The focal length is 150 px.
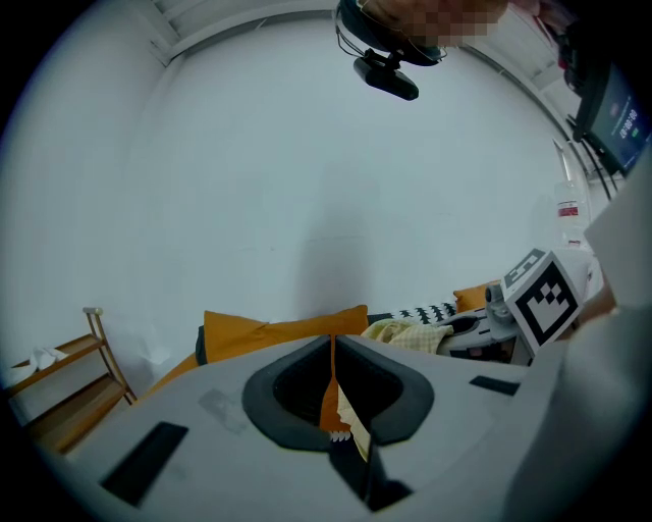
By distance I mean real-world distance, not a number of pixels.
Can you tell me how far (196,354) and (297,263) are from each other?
0.517 meters

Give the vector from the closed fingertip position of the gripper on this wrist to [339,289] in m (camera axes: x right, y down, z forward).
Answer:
(0.032, 0.045, 0.410)

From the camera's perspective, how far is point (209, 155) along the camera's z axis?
45.6cm

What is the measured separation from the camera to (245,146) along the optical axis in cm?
46.1

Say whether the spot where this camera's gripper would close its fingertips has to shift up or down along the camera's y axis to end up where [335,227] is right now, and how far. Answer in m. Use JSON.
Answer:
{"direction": "up", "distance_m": 0.161}

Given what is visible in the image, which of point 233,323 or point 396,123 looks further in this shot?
point 396,123

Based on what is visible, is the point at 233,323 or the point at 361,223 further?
the point at 361,223

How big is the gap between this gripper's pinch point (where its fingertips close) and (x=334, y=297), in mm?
419

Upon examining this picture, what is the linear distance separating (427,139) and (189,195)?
992 mm

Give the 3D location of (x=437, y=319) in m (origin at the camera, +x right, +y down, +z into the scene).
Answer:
(0.392, 0.213, 0.463)

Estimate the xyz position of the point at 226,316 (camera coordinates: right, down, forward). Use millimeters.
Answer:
(-306, 170, 401)

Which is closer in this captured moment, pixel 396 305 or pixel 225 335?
pixel 225 335

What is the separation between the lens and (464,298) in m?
0.404

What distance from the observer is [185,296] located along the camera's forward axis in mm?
506

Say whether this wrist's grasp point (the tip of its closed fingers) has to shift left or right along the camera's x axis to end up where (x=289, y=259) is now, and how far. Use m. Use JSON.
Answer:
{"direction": "left", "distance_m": 0.137}

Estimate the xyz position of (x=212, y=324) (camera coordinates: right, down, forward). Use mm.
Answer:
(-338, 189, 369)

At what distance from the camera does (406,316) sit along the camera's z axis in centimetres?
49.3

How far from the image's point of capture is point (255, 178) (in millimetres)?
478

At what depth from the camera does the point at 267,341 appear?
1.170 feet

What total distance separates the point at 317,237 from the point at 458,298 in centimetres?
52.5

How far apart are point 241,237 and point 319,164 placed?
0.369m

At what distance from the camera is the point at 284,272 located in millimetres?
512

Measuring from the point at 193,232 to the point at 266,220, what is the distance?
0.319 metres

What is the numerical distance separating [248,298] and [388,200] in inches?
24.05

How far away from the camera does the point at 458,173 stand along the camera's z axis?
0.484 meters
